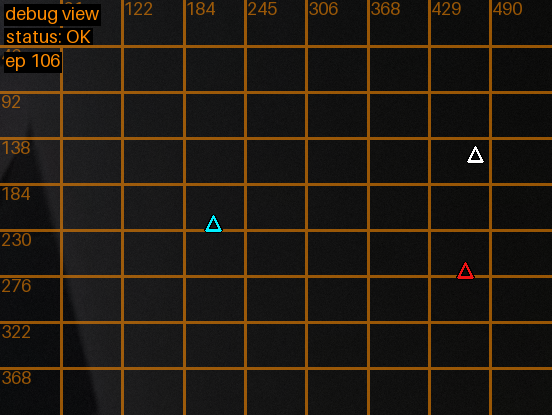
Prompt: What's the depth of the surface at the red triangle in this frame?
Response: About 1.7 inches

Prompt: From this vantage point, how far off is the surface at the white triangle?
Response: About 1.6 inches

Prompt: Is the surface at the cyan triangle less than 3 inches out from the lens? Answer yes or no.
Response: Yes

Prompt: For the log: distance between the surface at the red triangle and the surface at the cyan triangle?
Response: About 0.5 inches

